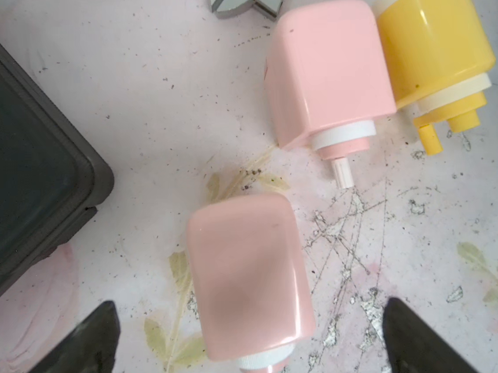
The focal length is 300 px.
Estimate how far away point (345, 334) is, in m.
0.208
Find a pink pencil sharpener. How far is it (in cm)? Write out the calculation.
Location: (248, 281)
Opposite edges: (195, 296), (306, 275)
Apparent size = √((306 - 195)² + (296 - 275)²) = 113 px
Physical size ≈ 5.2 cm
Depth = focal length × physical size / apparent size = 300 × 5.2 / 113 = 13.8 cm
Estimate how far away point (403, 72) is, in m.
0.166
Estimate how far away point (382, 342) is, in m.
0.208
